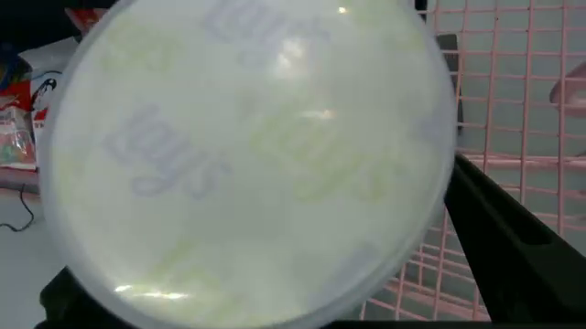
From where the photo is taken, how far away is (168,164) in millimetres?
63

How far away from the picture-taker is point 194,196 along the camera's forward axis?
0.06m

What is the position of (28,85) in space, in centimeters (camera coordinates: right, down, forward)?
(-49.5, -14.6, 57.7)

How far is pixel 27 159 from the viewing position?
581mm

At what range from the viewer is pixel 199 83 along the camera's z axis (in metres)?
0.07

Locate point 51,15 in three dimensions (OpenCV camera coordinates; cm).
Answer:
(-44.7, -27.4, 57.1)

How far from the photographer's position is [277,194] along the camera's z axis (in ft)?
0.20

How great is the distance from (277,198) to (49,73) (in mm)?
682

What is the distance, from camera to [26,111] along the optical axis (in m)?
0.57

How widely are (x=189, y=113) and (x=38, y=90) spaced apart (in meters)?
0.67

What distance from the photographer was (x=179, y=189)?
2.46 inches

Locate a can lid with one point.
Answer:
(247, 156)

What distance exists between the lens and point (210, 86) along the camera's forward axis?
66 mm
